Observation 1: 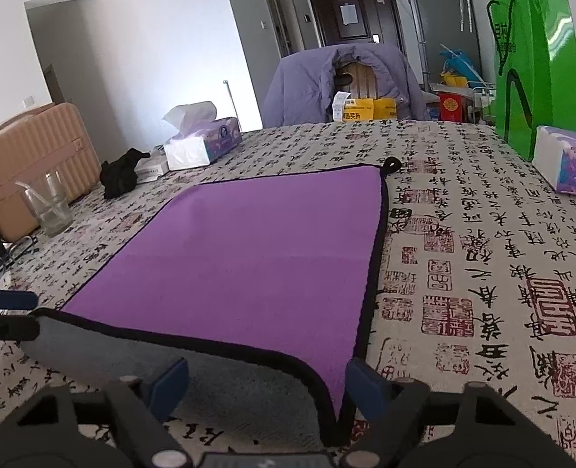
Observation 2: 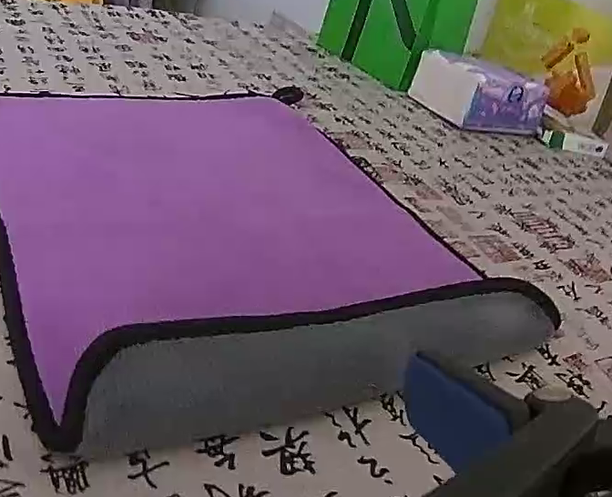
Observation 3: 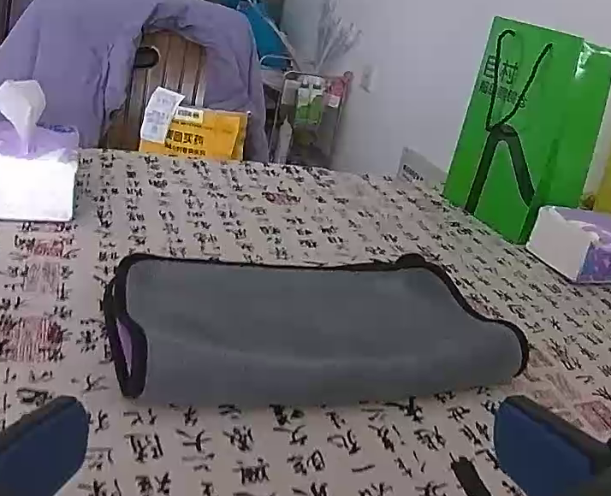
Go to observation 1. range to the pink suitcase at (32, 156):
53.9 cm
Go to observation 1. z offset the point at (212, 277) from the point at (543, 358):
13.1 cm
